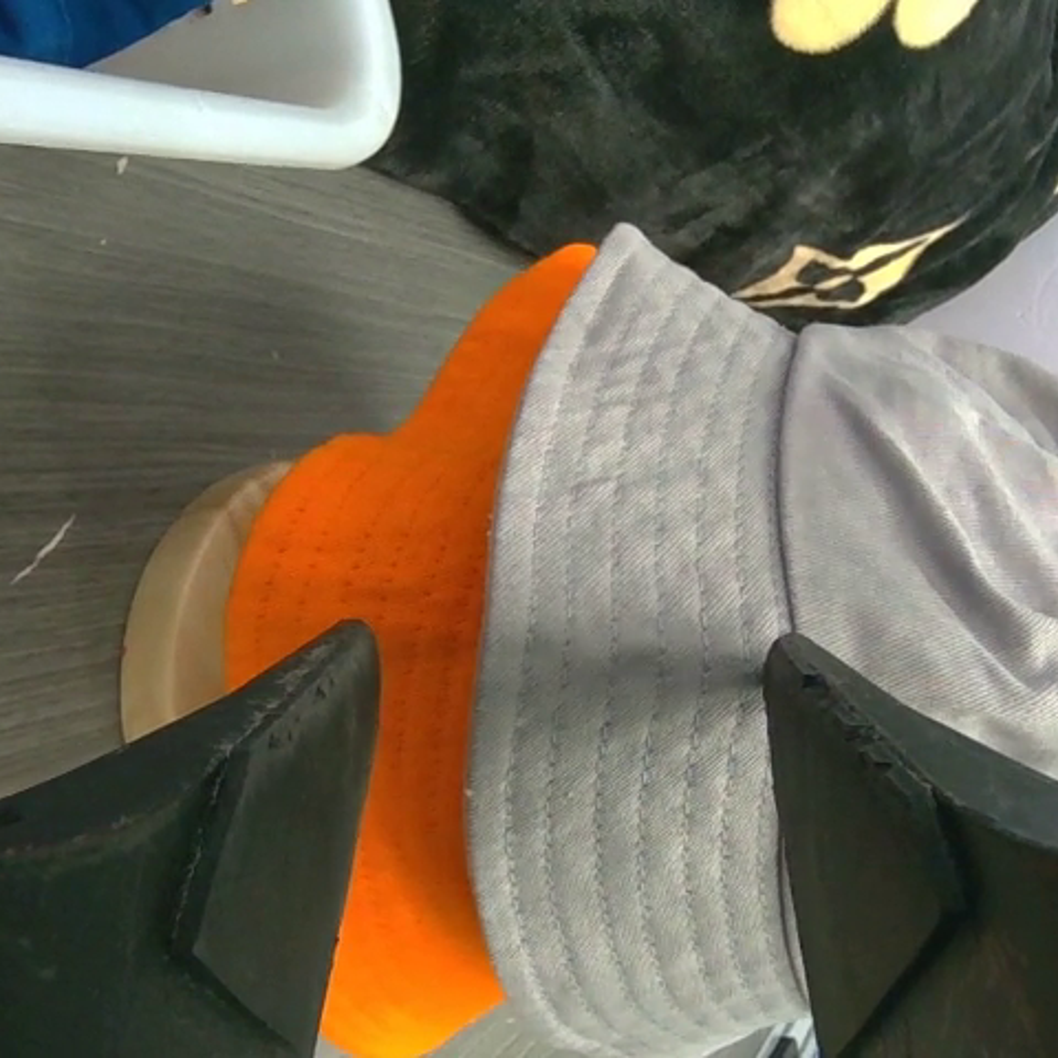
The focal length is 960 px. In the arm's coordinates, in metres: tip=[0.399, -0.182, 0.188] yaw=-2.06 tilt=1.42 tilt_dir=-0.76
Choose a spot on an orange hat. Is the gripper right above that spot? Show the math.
Orange hat: at (371, 530)
Going straight down, the gripper lands at: (506, 658)
Error right in the picture ≈ -0.002 m
Error up in the picture ≈ 0.029 m
Picture right, in the arm's axes = (cos(yaw), sin(yaw)) = (cos(-2.06), sin(-2.06)) = (-0.470, -0.883)
Picture up, in the arm's axes = (-sin(yaw), cos(yaw)) = (0.883, -0.470)
Move = error right × picture right + error up × picture up = -0.002 × (-0.470, -0.883) + 0.029 × (0.883, -0.470) = (0.027, -0.012) m
Goal = tip + move = (0.399, -0.182) + (0.027, -0.012) = (0.426, -0.194) m
Distance to move = √(0.027² + (-0.012)²) = 0.030 m
Lined up (within 0.02 m)? 0.030 ≥ 0.02, so no
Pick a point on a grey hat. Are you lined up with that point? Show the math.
Grey hat: at (871, 490)
Going straight down, the gripper lands at: (506, 658)
Error right in the picture ≈ 0.040 m
Error up in the picture ≈ 0.034 m
Picture right, in the arm's axes = (cos(yaw), sin(yaw)) = (cos(-2.06), sin(-2.06)) = (-0.470, -0.883)
Picture up, in the arm's axes = (-sin(yaw), cos(yaw)) = (0.883, -0.470)
Move = error right × picture right + error up × picture up = 0.040 × (-0.470, -0.883) + 0.034 × (0.883, -0.470) = (0.011, -0.051) m
Goal = tip + move = (0.399, -0.182) + (0.011, -0.051) = (0.410, -0.233) m
Distance to move = √(0.011² + (-0.051)²) = 0.052 m
Lined up (within 0.02 m)? 0.052 ≥ 0.02, so no
